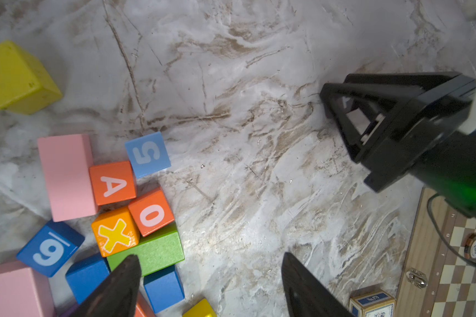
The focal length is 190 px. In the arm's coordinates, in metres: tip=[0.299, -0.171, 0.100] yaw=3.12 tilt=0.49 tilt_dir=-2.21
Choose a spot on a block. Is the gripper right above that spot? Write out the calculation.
Block: pixel (112, 183)
Spot straight below the gripper: (184, 207)
Offset right in the image ~ -0.060 m
Offset up in the image ~ 0.028 m
Image right, in the arm's axes = (cos(yaw), sin(yaw)) = (cos(3.12), sin(3.12)) = (-1.000, 0.022)
Image up, in the arm's axes = (-sin(yaw), cos(yaw)) = (-0.022, -1.000)
Move = offset right * image right + offset up * image up = -0.060 * (-1.000, 0.022) + 0.028 * (-0.022, -1.000) = (0.059, -0.029) m
New position = tip + move = (0.299, -0.171) + (0.059, -0.029) = (0.358, -0.200) m
Distance to move = sqrt(0.059**2 + (-0.029)**2) = 0.066 m
Lined up (within 0.02 m)? 0.066 >= 0.02, so no
